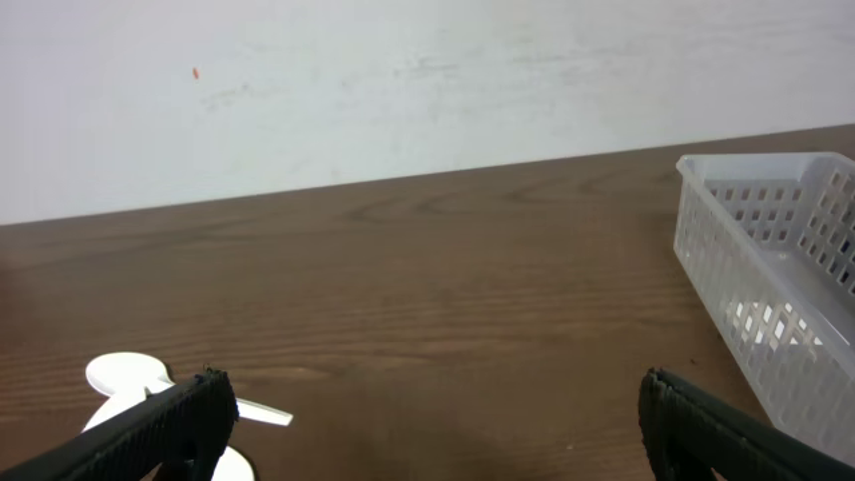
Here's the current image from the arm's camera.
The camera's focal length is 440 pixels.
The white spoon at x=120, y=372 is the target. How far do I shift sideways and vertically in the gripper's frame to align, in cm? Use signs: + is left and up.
(23.0, -15.5)

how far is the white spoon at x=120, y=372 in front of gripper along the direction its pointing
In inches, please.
6.8

